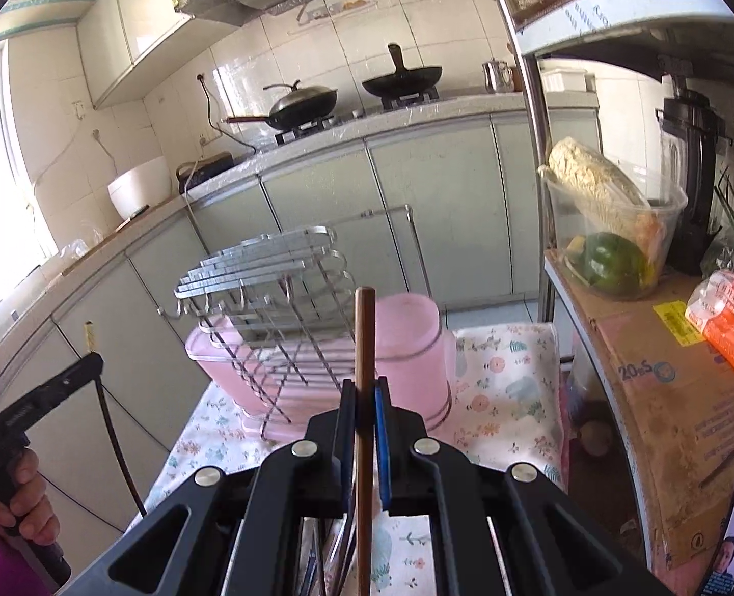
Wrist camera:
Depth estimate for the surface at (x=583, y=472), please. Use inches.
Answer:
17.7 in
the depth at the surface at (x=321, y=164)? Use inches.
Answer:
36.9 in
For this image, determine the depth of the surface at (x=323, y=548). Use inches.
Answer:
9.1 in
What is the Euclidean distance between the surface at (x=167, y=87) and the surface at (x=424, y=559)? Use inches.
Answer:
85.9 in
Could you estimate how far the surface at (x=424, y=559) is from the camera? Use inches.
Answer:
7.9 in
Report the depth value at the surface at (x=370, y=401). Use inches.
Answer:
4.6 in
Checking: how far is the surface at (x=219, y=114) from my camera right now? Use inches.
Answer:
53.3 in
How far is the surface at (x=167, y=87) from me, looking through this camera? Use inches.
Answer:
49.3 in
